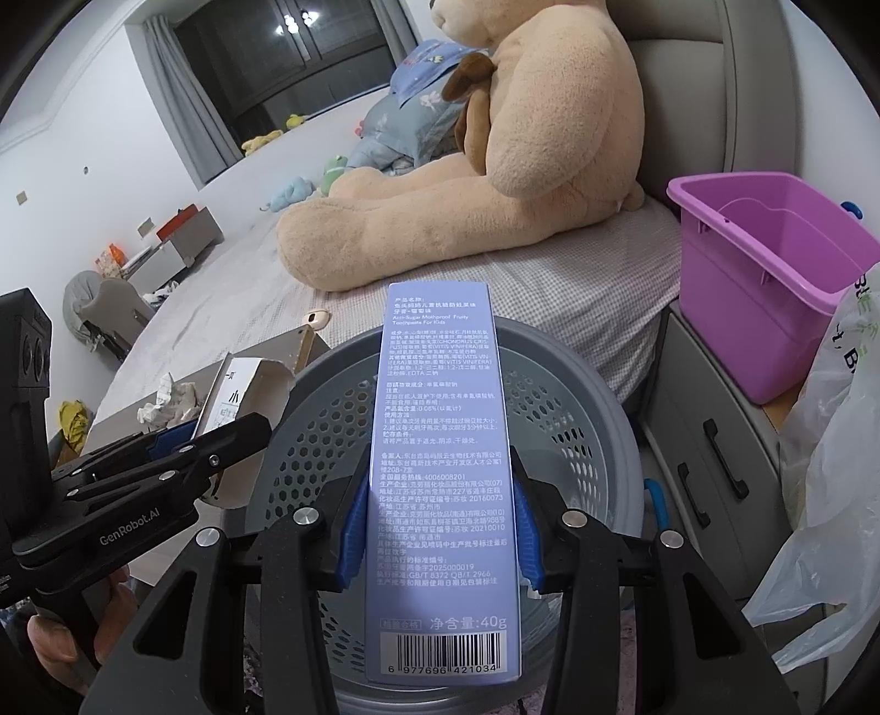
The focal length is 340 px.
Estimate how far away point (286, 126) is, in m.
1.667
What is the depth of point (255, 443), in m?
0.142
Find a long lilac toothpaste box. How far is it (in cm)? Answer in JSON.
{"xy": [441, 539], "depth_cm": 8.6}
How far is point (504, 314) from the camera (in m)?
0.463
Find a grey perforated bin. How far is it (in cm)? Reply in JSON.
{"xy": [570, 430], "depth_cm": 21.2}
